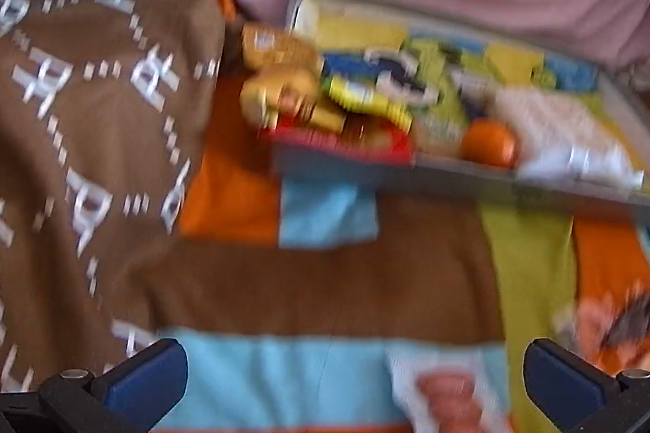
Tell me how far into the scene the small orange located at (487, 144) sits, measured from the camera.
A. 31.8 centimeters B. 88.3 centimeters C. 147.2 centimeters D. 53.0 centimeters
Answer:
A.
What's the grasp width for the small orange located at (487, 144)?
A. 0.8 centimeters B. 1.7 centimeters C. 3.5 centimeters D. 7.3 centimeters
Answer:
C.
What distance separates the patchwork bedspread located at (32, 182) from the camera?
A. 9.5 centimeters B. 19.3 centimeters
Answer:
B.
